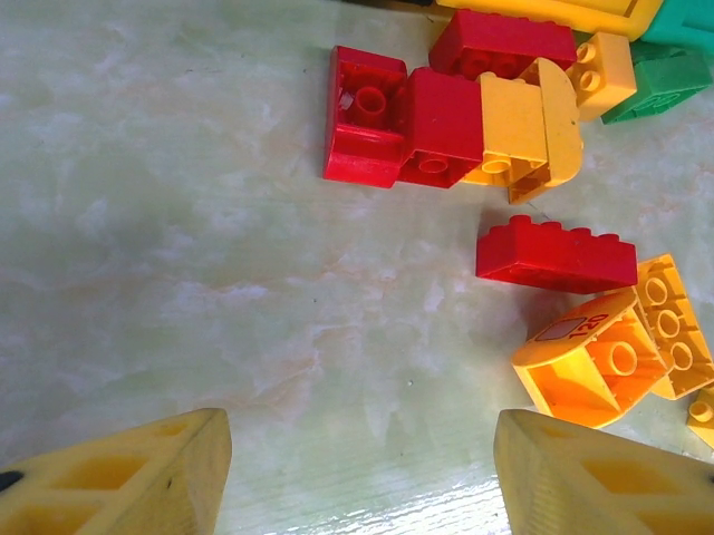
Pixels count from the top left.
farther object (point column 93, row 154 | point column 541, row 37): point column 541, row 37
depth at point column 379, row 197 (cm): 20.2
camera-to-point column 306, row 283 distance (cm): 18.5
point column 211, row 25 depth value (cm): 19.6
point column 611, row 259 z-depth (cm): 19.3
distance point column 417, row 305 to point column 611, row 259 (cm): 8.8
